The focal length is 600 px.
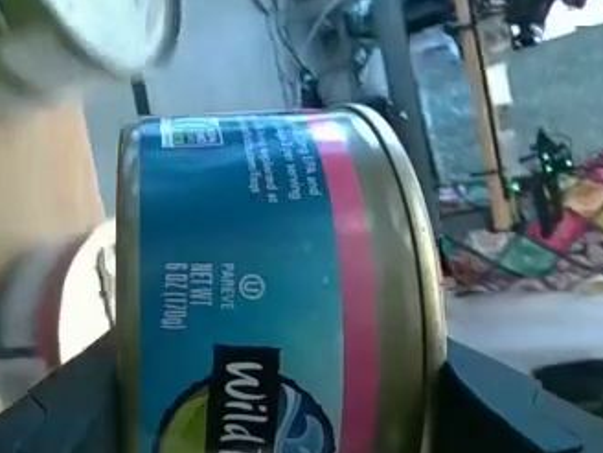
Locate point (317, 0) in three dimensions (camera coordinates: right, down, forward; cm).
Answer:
(7.5, -127.8, 345.9)

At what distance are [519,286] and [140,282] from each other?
170.35 inches

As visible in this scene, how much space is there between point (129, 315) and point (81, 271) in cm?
13.7

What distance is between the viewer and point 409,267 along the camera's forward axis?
8.5 cm

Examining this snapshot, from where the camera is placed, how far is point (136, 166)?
0.086 metres

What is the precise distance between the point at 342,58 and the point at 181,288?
3770 mm

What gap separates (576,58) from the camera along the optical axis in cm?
343.3

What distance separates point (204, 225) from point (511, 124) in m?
3.725

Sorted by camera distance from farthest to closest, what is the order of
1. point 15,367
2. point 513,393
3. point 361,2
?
point 361,2 → point 15,367 → point 513,393

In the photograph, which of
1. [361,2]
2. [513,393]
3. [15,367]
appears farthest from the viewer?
[361,2]

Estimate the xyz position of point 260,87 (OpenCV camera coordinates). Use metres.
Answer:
(-0.186, -0.599, 2.593)

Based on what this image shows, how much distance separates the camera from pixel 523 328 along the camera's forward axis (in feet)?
13.481

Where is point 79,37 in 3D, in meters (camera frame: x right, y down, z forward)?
(-0.069, -0.059, 0.179)

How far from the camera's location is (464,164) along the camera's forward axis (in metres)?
3.494

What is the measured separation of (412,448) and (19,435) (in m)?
0.053

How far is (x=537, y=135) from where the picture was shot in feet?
11.498

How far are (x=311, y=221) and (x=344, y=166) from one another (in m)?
0.012

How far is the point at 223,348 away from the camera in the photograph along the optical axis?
77 millimetres

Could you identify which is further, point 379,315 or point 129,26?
point 129,26

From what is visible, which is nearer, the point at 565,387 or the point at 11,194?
the point at 11,194

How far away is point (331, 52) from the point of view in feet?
11.645

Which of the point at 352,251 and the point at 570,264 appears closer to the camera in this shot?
the point at 352,251

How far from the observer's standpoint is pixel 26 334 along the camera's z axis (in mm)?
199
